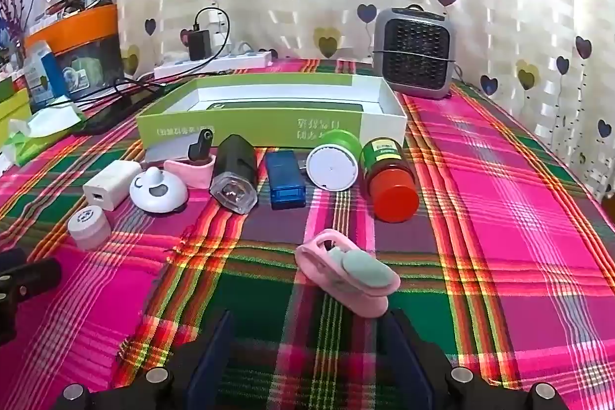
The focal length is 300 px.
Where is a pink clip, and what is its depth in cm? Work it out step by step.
Location: (364, 300)
Edge pixels: (306, 242), (388, 303)
Span in the image = √((388 - 306)² + (303 - 242)²) = 102 px
Physical span ≈ 4.6 cm
Depth = focal length × physical span / span in the image = 300 × 4.6 / 102 = 13.5 cm
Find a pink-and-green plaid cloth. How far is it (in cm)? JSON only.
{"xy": [515, 269], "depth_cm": 14.6}
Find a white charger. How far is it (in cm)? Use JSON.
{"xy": [107, 189], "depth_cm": 17.6}
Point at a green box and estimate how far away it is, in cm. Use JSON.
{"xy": [271, 109], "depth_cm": 22.2}
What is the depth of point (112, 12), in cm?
41.5
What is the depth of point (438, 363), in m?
0.078
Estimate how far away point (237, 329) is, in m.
0.124
